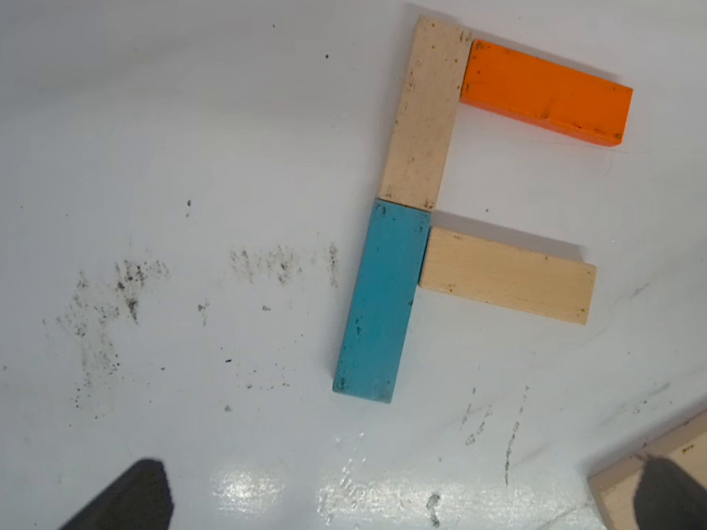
1. What's the depth of the surface at (681, 67) in this frame?
248 mm.
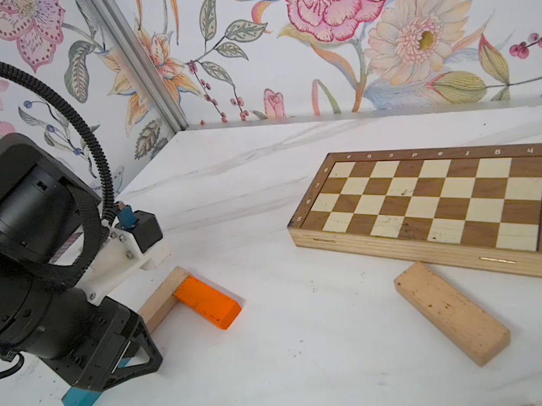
2. What's the depth of the surface at (154, 360) in this frame?
351 mm.
